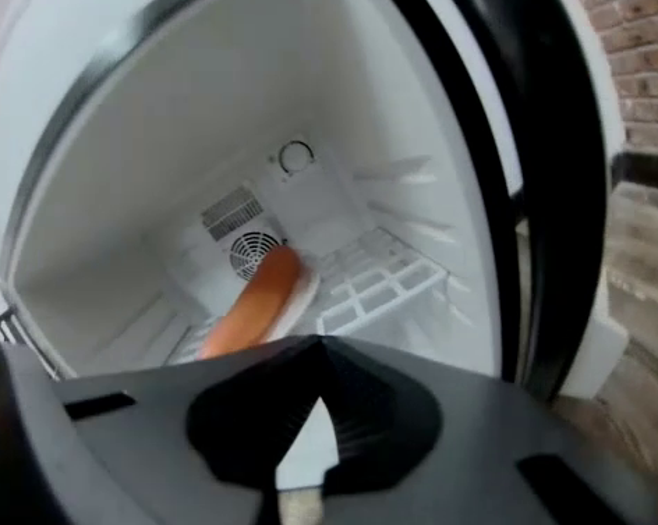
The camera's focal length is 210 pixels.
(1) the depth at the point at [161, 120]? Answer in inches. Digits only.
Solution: 4.7
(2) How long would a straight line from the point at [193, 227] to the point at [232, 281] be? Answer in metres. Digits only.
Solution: 0.099
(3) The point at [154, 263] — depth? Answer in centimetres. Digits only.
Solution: 27.4
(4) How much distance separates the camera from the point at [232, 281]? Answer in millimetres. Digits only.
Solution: 301
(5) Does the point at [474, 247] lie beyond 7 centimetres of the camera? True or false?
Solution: true
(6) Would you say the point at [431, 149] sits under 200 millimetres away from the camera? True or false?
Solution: true
